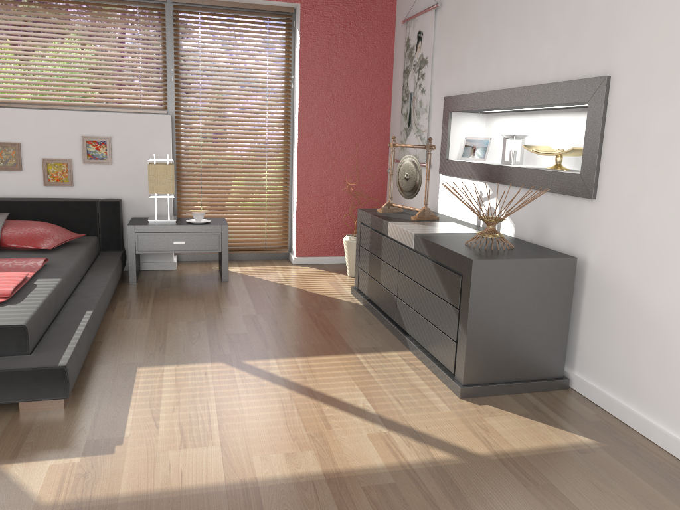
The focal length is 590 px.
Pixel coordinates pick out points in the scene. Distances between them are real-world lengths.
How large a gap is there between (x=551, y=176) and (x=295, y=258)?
8.69 ft

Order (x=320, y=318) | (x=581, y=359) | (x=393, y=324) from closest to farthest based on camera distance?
(x=581, y=359) → (x=393, y=324) → (x=320, y=318)

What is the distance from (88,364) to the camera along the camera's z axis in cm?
276

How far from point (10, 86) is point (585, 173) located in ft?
13.4

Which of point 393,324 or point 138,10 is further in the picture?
point 138,10

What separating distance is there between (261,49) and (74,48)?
1.42m

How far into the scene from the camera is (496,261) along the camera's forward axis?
246 centimetres

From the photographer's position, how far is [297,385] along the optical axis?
2604 mm

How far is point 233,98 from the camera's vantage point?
4816 millimetres

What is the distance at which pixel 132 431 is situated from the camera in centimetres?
216

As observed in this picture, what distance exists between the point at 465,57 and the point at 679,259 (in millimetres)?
2049

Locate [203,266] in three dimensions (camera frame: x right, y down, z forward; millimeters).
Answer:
(-1120, 95, 4832)

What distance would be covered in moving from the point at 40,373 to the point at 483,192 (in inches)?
97.6

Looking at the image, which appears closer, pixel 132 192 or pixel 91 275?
pixel 91 275

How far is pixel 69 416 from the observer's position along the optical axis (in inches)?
88.8

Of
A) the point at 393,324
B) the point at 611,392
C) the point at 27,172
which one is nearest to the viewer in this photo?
the point at 611,392

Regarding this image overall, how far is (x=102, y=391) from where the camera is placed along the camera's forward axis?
248 centimetres

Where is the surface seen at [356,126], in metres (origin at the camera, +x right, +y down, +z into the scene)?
(0.14, -1.08, 4.95)

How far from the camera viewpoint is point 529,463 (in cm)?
204

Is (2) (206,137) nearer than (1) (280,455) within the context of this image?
No

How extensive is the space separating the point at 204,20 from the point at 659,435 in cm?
424

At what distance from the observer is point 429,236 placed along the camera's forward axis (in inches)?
118

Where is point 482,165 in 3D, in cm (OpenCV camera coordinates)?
(83, -53, 345)
